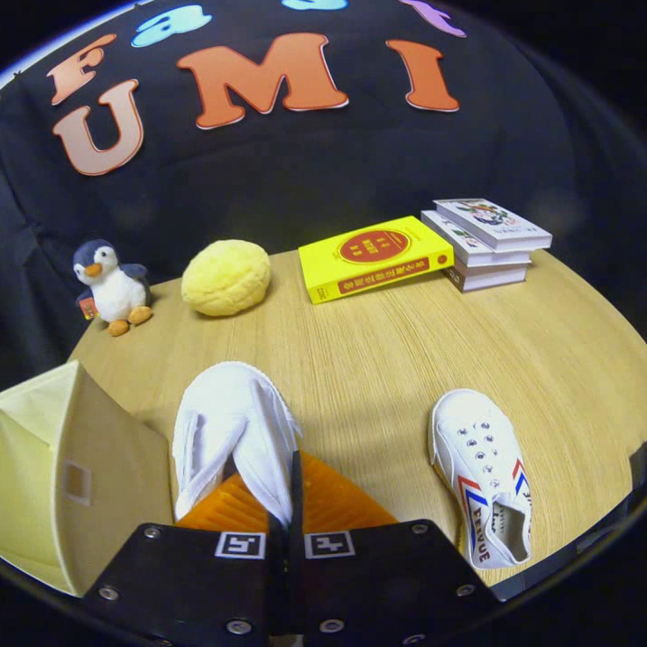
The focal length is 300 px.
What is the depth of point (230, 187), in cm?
61.2
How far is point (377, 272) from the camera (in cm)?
45.7
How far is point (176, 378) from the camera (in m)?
0.427
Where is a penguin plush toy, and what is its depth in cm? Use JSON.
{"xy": [111, 286], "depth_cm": 53.6}
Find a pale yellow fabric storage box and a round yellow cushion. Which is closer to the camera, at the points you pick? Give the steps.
Pale yellow fabric storage box: pixel (59, 476), depth: about 13.4 cm
Round yellow cushion: pixel (226, 277), depth: about 46.4 cm
Depths: 13.4 < 46.4
Closer: pale yellow fabric storage box
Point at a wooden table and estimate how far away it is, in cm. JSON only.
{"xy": [402, 348], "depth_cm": 38.2}
